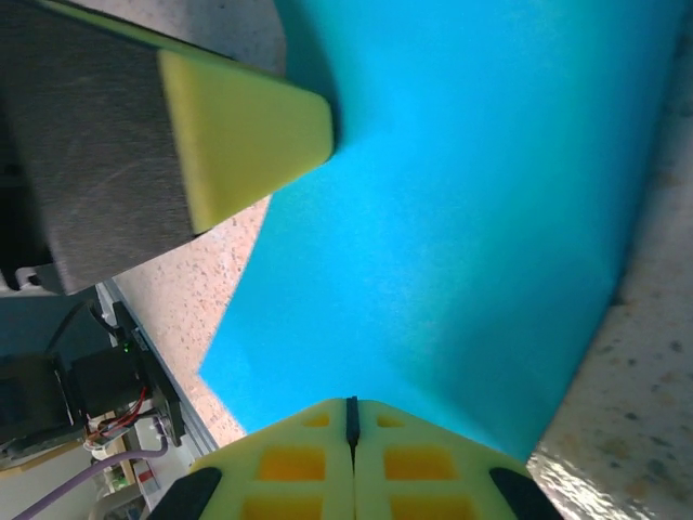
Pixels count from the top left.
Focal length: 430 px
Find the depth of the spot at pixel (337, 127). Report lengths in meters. about 0.105 meters
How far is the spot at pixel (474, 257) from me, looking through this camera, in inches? about 3.3 inches
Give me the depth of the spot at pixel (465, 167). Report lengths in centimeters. about 7.9 centimeters
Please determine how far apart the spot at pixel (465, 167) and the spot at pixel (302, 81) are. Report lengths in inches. about 2.2 inches
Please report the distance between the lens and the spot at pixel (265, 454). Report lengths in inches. about 2.7 inches
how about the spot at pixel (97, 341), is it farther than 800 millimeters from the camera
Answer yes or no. no
